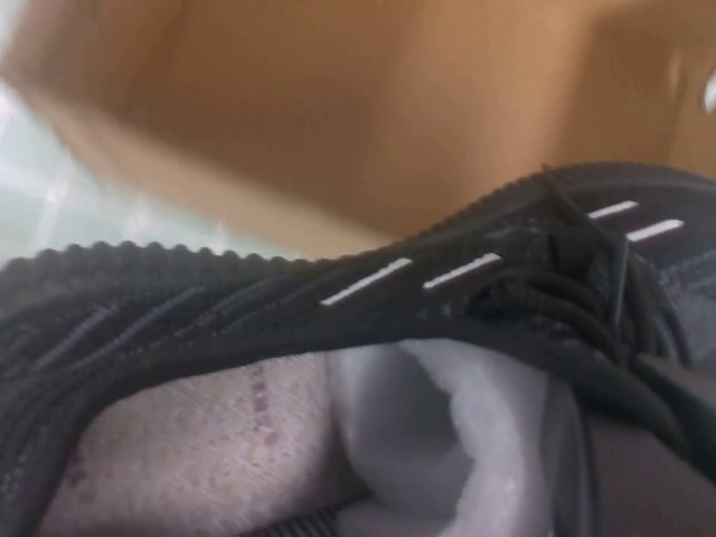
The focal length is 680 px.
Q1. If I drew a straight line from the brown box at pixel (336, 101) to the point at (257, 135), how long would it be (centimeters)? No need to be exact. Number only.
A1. 5

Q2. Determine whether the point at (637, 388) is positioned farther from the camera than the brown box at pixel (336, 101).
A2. No

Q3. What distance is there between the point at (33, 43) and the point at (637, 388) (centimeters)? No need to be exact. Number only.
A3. 28

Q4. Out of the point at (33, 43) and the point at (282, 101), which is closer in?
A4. point at (33, 43)

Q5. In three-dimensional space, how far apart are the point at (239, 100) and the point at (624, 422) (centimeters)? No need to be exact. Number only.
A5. 36

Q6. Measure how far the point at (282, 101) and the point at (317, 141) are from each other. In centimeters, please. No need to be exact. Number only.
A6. 3

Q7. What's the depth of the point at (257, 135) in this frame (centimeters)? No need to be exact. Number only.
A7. 41

